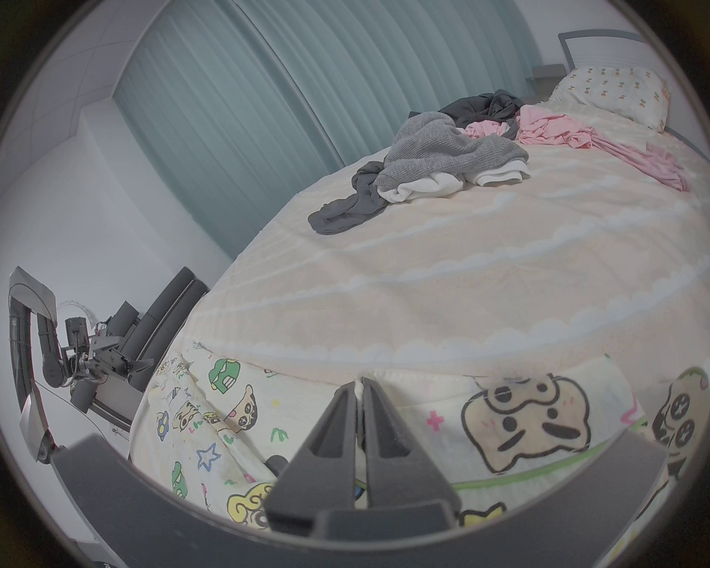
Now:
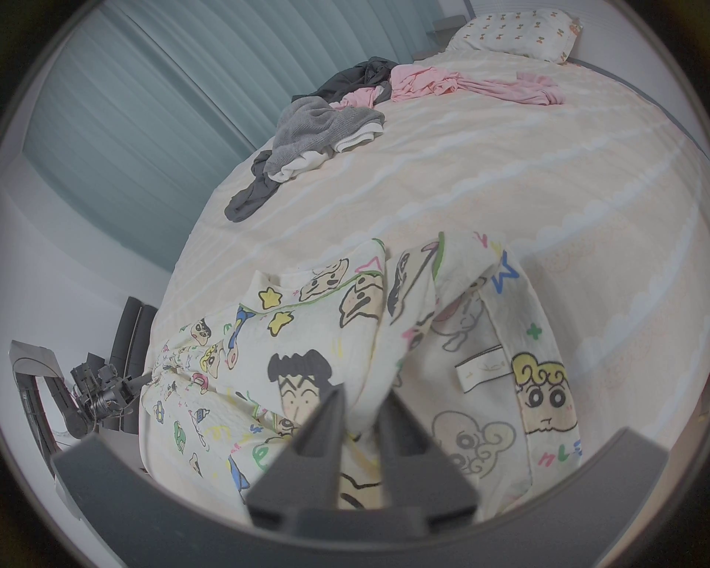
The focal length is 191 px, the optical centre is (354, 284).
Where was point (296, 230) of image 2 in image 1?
[432, 278]
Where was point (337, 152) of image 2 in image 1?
[476, 185]
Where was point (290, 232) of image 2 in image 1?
[419, 277]
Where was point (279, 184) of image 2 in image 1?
[387, 204]
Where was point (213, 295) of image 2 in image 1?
[273, 319]
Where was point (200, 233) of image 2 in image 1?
[273, 233]
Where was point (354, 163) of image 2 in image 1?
[514, 205]
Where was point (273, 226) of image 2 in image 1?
[385, 258]
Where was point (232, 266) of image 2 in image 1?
[309, 291]
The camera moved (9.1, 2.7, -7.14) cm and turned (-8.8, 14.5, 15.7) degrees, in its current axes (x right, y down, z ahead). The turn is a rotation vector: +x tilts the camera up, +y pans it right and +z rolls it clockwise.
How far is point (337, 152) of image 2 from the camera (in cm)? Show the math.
Same point in image 1: (476, 185)
Lens distortion: too large to triangulate
Estimated depth ≈ 28.8 cm
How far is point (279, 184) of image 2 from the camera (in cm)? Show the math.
Same point in image 1: (387, 204)
Lens distortion: too large to triangulate
Estimated depth ≈ 34.4 cm
